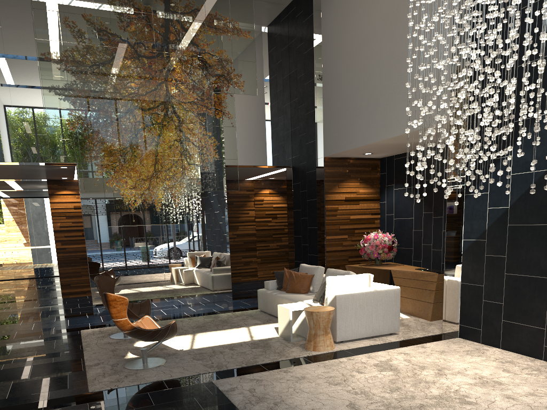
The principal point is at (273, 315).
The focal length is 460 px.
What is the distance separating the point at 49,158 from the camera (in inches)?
320

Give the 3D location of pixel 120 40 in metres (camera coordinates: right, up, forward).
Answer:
(-2.48, 4.45, 7.46)

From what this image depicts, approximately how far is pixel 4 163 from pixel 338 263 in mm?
6326

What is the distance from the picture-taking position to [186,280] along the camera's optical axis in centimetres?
947

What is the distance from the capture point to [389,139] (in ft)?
23.2

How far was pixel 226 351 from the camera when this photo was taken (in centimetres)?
593

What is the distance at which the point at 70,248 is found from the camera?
11.2 m

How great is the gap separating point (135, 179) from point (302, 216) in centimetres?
356

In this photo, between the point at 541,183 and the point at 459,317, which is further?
the point at 459,317

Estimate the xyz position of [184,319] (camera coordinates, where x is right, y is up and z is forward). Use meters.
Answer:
(-1.56, -0.07, 8.07)

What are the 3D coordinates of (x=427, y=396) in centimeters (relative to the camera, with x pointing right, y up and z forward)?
(139, -74, 417)

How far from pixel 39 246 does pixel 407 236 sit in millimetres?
13297

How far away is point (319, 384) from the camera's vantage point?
4598 millimetres

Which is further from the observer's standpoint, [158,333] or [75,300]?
[75,300]

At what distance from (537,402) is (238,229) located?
32.5 feet

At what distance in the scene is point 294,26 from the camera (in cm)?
923

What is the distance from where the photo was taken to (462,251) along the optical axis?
19.5ft

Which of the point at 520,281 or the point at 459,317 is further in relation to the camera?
the point at 459,317

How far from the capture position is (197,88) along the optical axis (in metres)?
8.06

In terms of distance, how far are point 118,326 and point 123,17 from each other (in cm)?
544

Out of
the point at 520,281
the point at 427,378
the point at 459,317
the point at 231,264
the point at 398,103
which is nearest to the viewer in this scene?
the point at 427,378

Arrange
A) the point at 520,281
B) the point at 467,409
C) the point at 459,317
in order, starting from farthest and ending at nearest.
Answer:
the point at 459,317
the point at 520,281
the point at 467,409

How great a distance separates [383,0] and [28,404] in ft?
23.5
